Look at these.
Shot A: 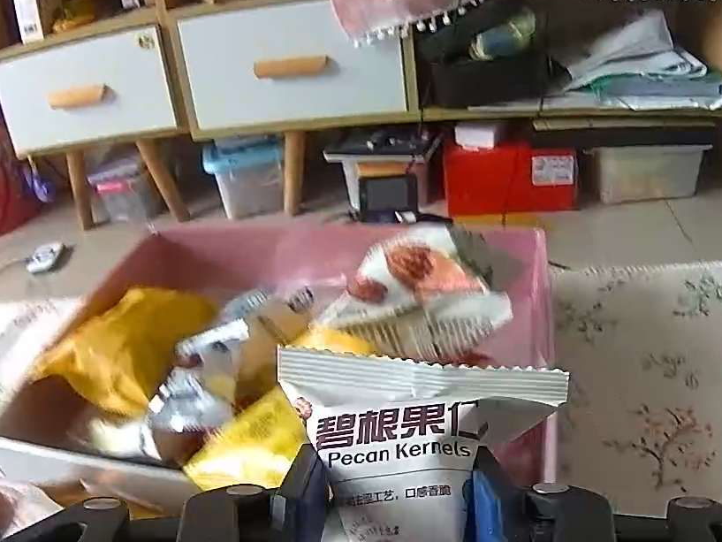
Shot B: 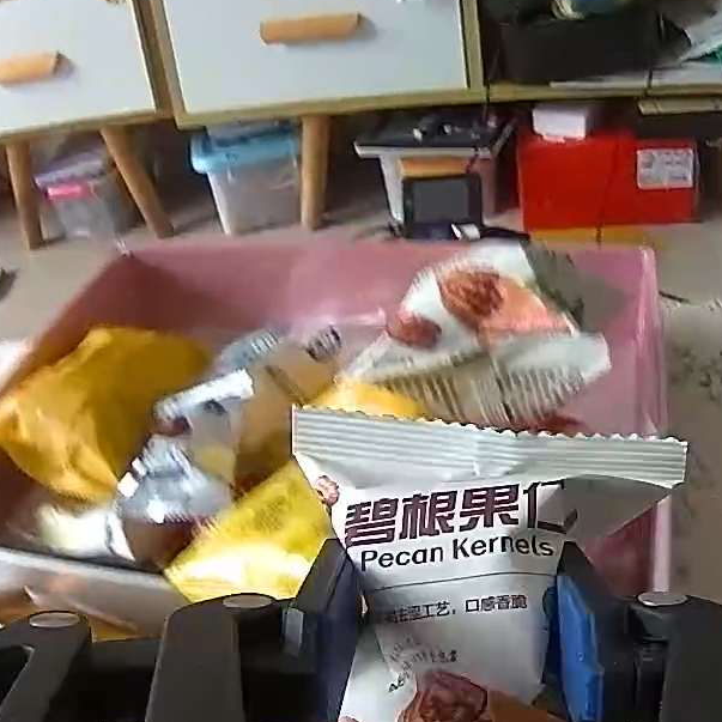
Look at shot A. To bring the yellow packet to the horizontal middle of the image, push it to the right.
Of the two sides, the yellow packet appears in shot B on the left.
